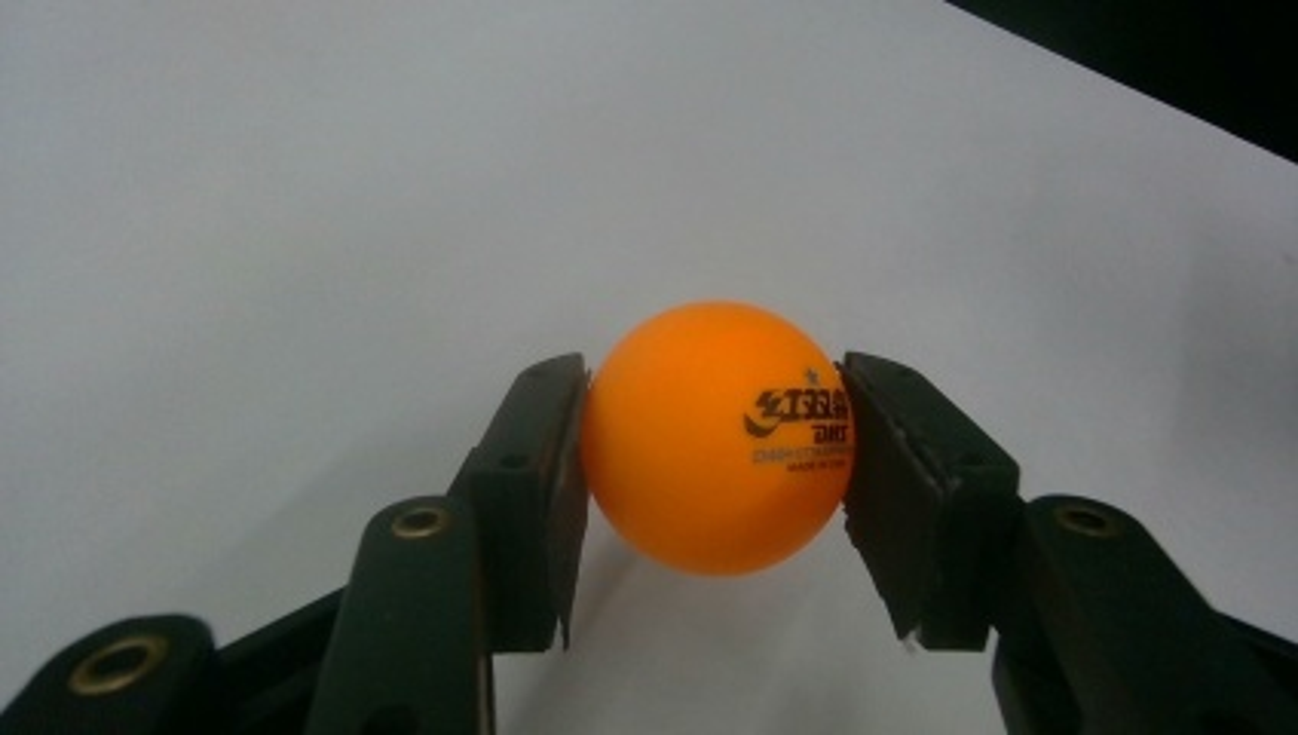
From the look of it, the orange table tennis ball located at <717, 436> is 7.1 cm from the camera.
From the image, the width of the orange table tennis ball located at <717, 436> is estimated at 3.2 cm.
